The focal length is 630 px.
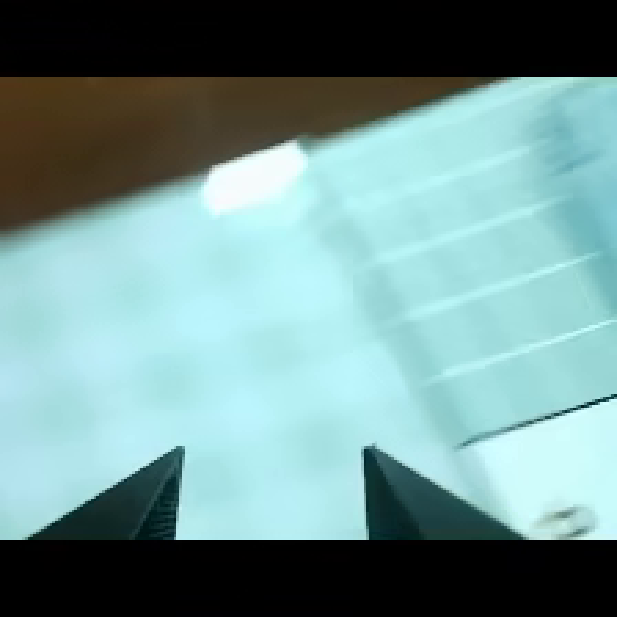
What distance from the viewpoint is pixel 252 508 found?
425mm

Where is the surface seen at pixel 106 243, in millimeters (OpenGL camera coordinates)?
(-129, 80, -501)

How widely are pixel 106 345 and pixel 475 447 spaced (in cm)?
27.5

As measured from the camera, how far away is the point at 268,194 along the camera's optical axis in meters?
0.51

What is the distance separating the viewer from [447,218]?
1.632 feet

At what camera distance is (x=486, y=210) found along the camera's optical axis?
19.62 inches

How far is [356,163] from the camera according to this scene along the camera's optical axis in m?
0.52

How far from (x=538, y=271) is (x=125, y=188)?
337 millimetres

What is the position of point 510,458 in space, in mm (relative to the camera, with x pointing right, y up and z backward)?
(167, -79, -433)

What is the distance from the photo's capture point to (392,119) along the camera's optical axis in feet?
1.74

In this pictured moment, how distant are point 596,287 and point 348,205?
196 millimetres

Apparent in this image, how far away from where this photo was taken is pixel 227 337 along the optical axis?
46.9cm

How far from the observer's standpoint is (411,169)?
51.5 cm

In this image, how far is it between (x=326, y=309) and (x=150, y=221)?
160 millimetres

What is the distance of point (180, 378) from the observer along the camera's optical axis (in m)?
0.46

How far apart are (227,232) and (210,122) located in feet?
0.40

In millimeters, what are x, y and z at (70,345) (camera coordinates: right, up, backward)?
(-147, -1, -470)

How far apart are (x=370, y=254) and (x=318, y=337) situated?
0.08 metres

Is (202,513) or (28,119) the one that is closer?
(202,513)
